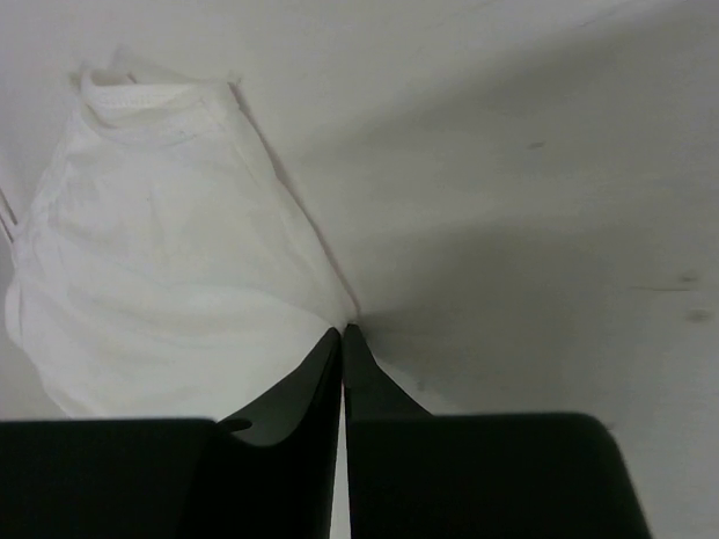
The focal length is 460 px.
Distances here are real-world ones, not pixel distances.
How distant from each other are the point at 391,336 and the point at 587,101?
0.085 metres

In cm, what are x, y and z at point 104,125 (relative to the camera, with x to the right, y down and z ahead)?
(-10.9, -6.1, 19.3)

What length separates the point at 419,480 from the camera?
3.1 centimetres

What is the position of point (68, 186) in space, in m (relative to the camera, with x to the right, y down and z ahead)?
(-0.146, -0.042, 0.226)

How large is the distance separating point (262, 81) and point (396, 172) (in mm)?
54

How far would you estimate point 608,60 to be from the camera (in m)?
0.089

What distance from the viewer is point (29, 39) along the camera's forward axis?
0.214 m

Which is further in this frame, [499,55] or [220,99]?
[220,99]

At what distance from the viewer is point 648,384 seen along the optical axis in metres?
0.105

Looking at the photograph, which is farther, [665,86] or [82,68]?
[82,68]

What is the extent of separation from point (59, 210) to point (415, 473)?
0.269m

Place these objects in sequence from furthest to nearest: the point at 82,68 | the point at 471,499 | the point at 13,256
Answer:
the point at 13,256
the point at 82,68
the point at 471,499

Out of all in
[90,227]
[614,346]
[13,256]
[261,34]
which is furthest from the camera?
[13,256]

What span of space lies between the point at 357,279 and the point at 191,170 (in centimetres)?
7.9

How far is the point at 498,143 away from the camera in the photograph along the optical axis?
10.6 cm

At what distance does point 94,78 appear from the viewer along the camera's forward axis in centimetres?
19.4

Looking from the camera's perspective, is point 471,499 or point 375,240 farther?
point 375,240

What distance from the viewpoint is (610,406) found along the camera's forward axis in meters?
0.112

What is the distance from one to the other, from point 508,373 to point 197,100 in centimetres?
13.6

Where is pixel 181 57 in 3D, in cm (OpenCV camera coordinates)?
(-6.2, -7.4, 15.9)

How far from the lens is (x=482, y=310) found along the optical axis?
0.124m

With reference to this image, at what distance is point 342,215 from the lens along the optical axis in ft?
0.462

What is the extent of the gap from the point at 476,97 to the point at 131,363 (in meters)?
0.229
